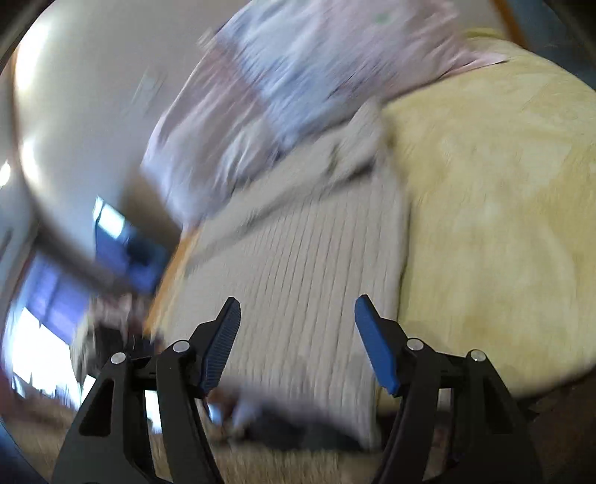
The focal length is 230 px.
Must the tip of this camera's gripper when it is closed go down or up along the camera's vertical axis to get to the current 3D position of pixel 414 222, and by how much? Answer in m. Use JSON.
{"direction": "up", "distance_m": 0.052}

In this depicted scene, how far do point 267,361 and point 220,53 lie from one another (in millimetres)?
585

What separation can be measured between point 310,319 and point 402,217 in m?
0.107

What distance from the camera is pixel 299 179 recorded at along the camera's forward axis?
34.0cm

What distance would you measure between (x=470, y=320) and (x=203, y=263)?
43.5 cm

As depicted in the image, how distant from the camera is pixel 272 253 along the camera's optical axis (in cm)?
27.0

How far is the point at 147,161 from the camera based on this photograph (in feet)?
1.874

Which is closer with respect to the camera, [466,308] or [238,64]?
[466,308]

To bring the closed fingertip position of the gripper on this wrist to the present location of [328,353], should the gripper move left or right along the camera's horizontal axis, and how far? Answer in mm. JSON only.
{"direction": "right", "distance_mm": 20}

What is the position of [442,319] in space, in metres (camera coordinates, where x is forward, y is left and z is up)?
(0.108, -0.084, -0.045)

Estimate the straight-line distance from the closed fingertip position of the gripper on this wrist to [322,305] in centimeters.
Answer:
4.8

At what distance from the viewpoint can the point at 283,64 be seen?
0.315m

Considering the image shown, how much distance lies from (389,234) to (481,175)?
0.311 feet

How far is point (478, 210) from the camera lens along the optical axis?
12.3cm

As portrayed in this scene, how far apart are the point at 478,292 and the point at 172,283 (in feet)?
2.158

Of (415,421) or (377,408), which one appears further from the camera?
(377,408)

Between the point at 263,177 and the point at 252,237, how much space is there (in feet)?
0.670

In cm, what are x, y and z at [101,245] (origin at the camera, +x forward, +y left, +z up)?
(110.3, 129.0, -2.0)

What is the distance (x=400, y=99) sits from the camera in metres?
0.286

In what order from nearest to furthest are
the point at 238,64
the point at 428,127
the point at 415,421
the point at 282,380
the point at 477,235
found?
1. the point at 415,421
2. the point at 477,235
3. the point at 282,380
4. the point at 428,127
5. the point at 238,64

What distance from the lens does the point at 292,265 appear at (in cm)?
22.8

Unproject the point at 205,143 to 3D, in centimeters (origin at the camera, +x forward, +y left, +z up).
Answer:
(48.9, 22.4, 24.1)

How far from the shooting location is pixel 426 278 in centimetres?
13.1

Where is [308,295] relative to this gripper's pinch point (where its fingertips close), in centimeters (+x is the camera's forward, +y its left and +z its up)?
(6.1, -0.8, -0.9)

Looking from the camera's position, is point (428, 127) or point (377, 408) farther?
point (428, 127)

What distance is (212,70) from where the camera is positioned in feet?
1.272

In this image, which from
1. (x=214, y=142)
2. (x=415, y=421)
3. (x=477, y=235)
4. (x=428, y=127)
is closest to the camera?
(x=415, y=421)
